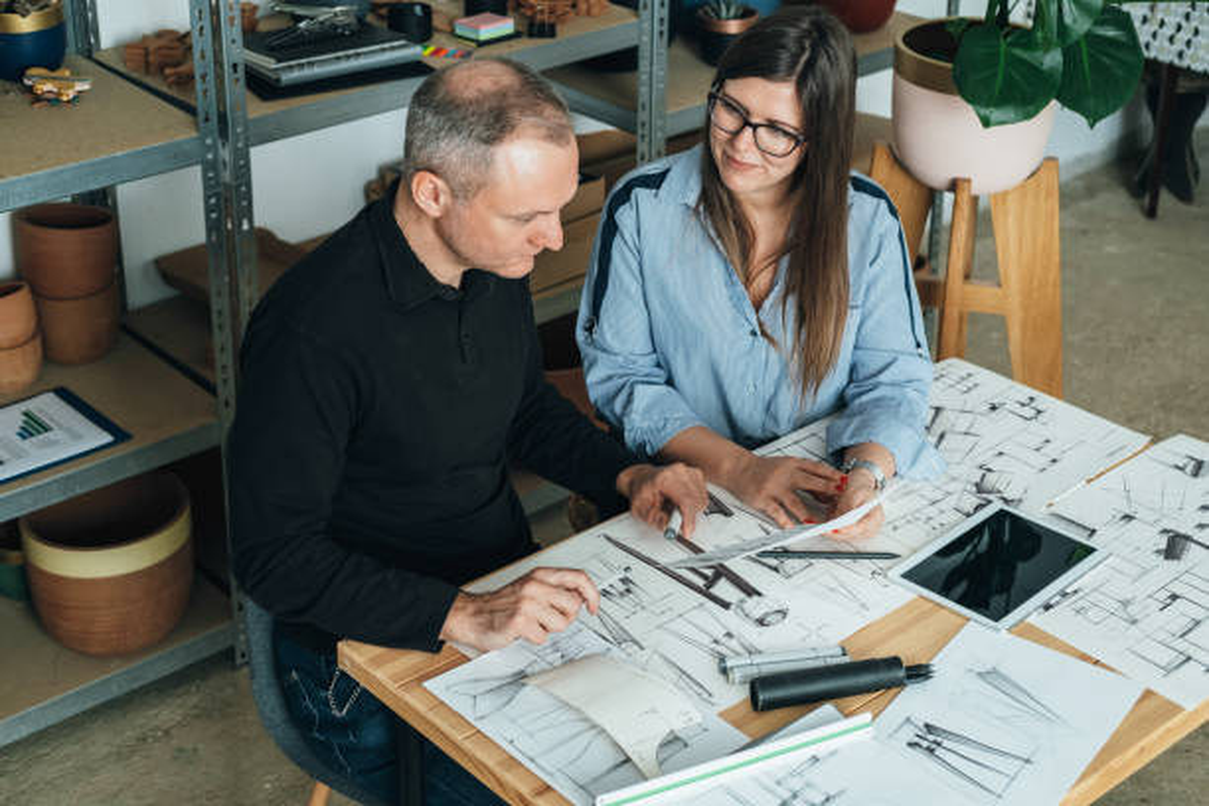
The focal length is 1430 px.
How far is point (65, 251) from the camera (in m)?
2.479
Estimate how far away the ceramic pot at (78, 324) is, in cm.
256.8
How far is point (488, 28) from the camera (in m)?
2.590
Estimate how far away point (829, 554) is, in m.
1.716
